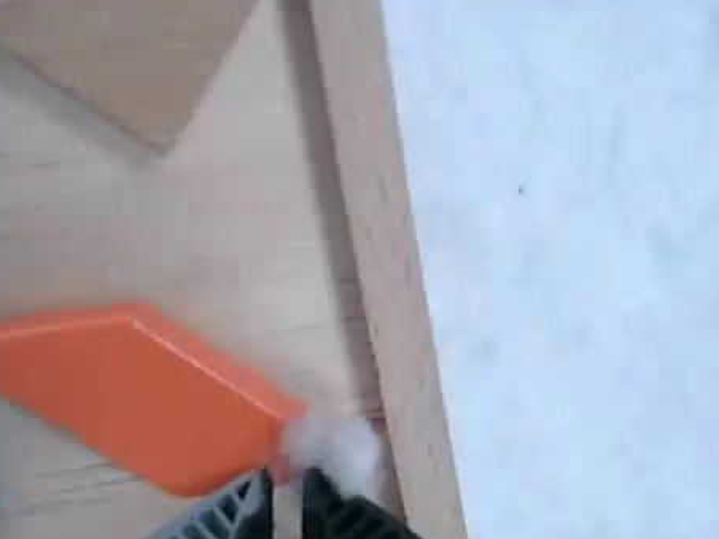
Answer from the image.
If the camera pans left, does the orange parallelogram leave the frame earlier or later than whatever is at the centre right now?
Later
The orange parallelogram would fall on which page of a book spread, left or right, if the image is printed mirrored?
Right
